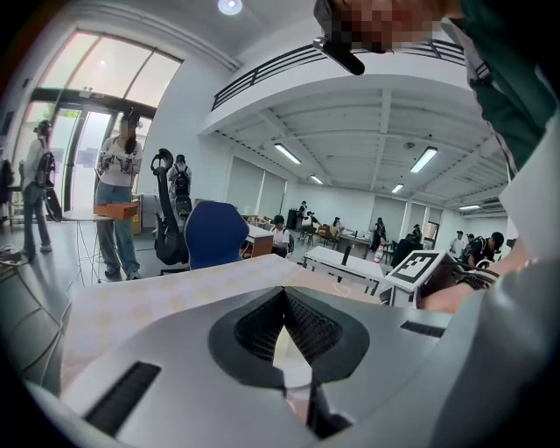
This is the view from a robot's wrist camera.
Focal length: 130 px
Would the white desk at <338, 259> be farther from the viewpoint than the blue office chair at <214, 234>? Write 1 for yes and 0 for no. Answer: 1
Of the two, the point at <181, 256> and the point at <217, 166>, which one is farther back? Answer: The point at <217, 166>
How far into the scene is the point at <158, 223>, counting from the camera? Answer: Approx. 767 millimeters
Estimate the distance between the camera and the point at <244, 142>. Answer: Approx. 3483 millimeters
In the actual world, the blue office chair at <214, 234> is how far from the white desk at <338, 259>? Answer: Approx. 1069 millimeters
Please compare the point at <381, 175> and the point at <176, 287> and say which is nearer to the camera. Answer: The point at <176, 287>
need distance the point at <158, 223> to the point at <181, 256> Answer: Approx. 307 millimeters
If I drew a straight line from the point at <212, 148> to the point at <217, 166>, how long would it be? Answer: Approx. 516 millimeters
